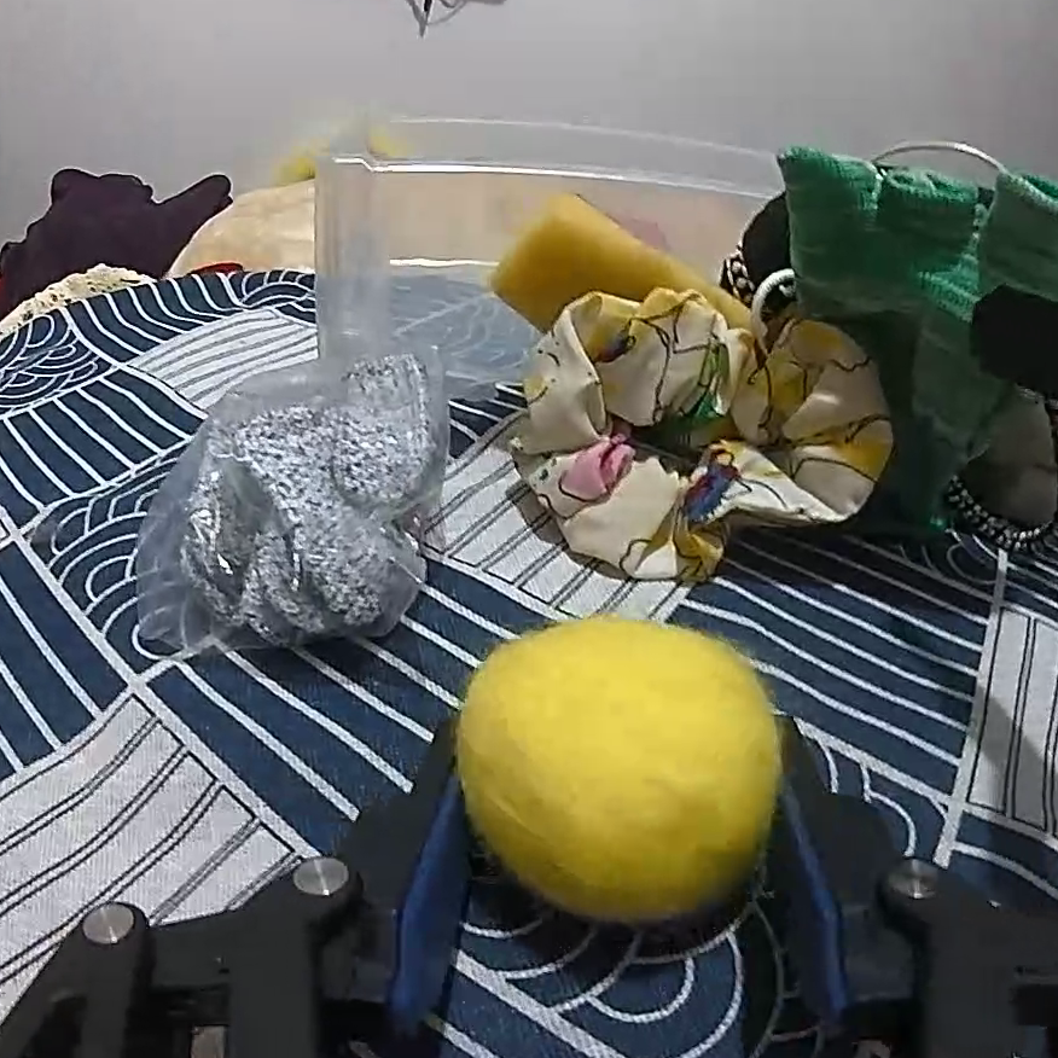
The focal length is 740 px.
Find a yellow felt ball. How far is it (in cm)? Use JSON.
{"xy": [621, 767], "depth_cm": 8.1}
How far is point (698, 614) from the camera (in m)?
0.162
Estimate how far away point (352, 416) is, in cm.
15.9
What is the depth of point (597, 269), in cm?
17.6
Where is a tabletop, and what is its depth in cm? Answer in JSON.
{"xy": [17, 737], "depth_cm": 10.7}
